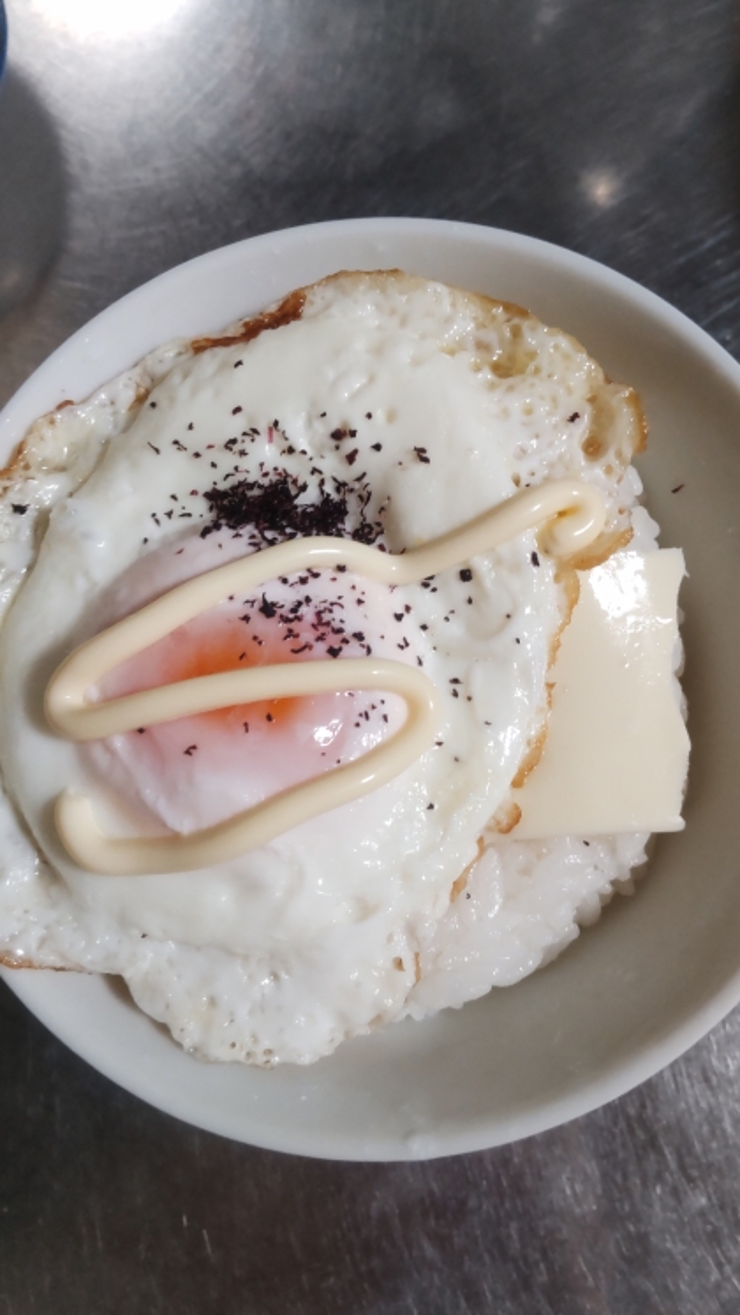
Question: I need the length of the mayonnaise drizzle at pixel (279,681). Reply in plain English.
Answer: Based on the photo, the length of the mayonnaise drizzle at pixel (279,681) is estimated at 9.5 centimeters.

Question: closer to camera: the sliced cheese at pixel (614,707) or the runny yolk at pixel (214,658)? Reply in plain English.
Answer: Looking at the sliced cheese at pixel (614,707) and the runny yolk at pixel (214,658), what sits nearer the lens is the runny yolk.

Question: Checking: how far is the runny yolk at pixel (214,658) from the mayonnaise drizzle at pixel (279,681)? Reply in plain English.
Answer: The runny yolk at pixel (214,658) and the mayonnaise drizzle at pixel (279,681) are 1.4 centimeters apart.

